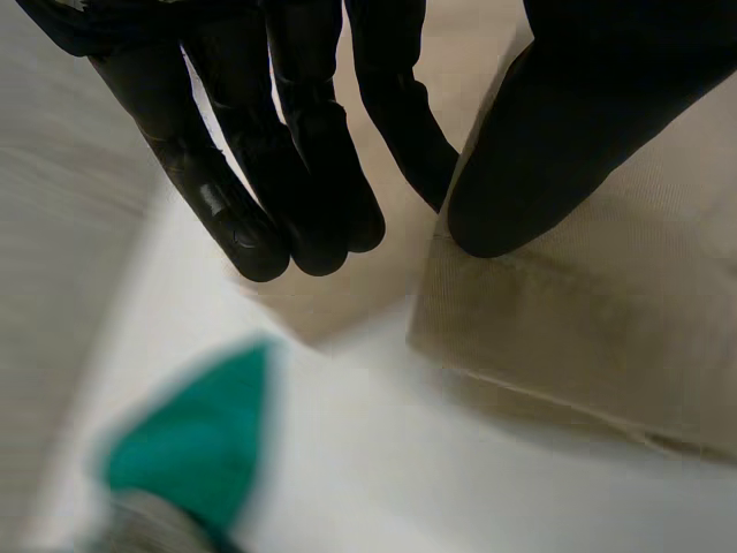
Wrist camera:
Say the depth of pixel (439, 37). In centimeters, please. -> about 34 centimeters
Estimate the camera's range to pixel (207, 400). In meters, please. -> about 0.37 meters
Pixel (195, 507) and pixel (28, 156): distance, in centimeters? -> about 47 centimeters
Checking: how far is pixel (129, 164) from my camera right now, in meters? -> about 0.62 meters
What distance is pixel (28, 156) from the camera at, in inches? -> about 21 inches
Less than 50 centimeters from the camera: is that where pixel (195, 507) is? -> yes
